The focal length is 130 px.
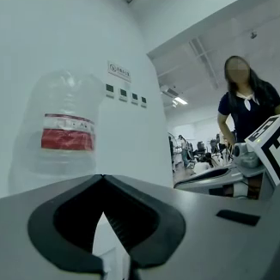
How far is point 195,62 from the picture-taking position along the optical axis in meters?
3.67

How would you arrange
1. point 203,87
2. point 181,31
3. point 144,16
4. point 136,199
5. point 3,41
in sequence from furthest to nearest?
point 203,87 → point 144,16 → point 181,31 → point 3,41 → point 136,199

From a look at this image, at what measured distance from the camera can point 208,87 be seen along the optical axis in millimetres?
5432

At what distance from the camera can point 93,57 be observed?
74.6 centimetres

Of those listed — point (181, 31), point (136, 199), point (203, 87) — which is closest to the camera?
point (136, 199)

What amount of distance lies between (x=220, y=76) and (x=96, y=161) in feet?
19.30

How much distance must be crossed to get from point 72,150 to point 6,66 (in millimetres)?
516

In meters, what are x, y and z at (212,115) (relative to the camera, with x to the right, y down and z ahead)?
(3.404, -1.000, 5.864)

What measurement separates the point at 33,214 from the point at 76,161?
369mm

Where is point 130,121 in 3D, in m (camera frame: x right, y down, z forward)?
(-0.073, -0.140, 0.993)

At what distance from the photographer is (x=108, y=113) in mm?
814

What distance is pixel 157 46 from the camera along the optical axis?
1.36 meters

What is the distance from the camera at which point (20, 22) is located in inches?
12.40

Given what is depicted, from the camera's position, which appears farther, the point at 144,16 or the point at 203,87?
the point at 203,87

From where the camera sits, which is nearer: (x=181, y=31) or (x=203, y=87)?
(x=181, y=31)

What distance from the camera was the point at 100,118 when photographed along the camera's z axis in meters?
0.75

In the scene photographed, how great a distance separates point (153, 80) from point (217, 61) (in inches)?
148.35

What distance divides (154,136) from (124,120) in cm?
41.8

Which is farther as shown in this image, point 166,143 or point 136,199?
point 166,143

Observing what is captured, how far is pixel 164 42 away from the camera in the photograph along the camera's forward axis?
51.08 inches

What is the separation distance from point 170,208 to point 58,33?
97.0 cm

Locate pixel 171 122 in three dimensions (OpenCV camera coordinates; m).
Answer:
(1.584, -0.847, 6.594)

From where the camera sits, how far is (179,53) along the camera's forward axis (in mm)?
3233
